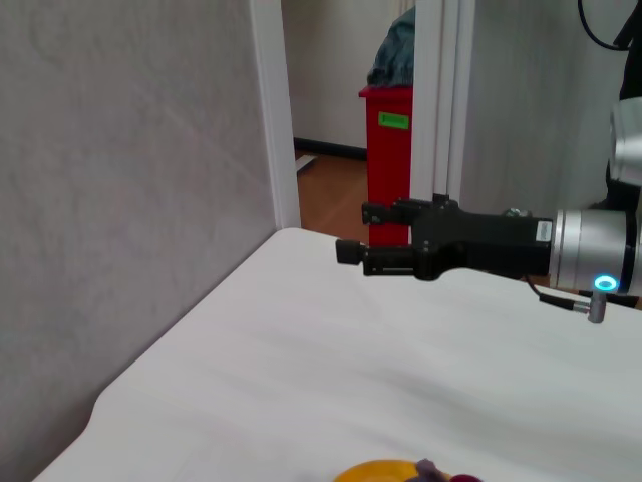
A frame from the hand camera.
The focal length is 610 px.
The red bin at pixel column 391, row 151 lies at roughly 1819 millimeters from the camera.
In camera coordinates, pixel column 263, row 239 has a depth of 971 millimeters.
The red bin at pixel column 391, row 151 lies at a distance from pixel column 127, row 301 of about 1241 millimeters.
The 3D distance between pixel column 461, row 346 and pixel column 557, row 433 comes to 146 millimeters.
